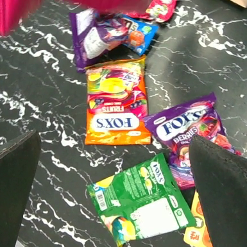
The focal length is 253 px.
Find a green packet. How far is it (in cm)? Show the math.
Location: (140, 204)
Opposite edges: (103, 222), (179, 188)
Apparent size = sqrt((179 - 103)^2 + (222 - 188)^2) = 83 px
Real size: about 15.9 cm
Distance from the camera = focal length * real size / apparent size = 253 * 15.9 / 83 = 48.5 cm
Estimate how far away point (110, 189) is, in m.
0.491
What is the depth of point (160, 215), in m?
0.454
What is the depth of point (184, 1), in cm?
49.7
